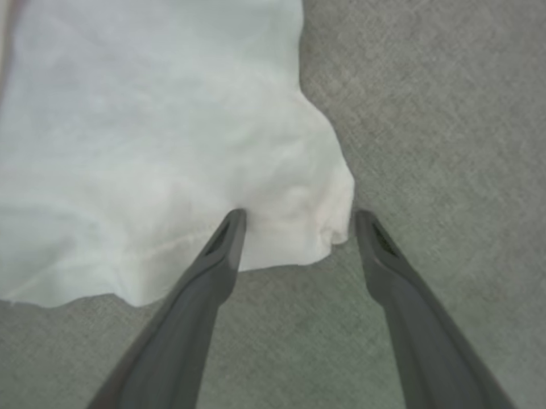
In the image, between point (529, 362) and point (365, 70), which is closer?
point (365, 70)

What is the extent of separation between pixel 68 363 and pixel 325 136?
0.14 meters

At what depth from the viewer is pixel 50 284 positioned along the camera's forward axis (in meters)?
0.10

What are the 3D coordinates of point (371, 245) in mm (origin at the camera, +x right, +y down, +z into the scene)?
(31, 13, 84)

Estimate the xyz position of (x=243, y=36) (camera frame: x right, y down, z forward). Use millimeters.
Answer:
(-10, -56, 91)

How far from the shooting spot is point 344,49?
0.10 m

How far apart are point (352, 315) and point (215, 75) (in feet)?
0.34

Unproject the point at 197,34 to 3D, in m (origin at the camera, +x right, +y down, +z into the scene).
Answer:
(-0.025, -0.056, 0.092)

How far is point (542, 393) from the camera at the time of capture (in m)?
0.13

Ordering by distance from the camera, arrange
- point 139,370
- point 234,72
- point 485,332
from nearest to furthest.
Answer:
point 139,370 < point 234,72 < point 485,332

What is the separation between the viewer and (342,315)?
0.11 metres

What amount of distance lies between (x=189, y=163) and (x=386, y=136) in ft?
0.24

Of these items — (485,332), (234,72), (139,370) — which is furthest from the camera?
(485,332)

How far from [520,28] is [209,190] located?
0.14 m

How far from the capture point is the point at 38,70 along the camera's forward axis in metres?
0.09

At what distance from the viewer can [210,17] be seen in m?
0.09

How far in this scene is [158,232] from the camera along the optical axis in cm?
10.0

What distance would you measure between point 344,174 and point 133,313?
96 mm

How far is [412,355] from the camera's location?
6.0 centimetres

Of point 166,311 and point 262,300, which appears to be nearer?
point 166,311

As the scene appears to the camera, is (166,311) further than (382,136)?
No

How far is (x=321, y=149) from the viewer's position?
98mm

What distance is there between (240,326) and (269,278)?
0.076ft
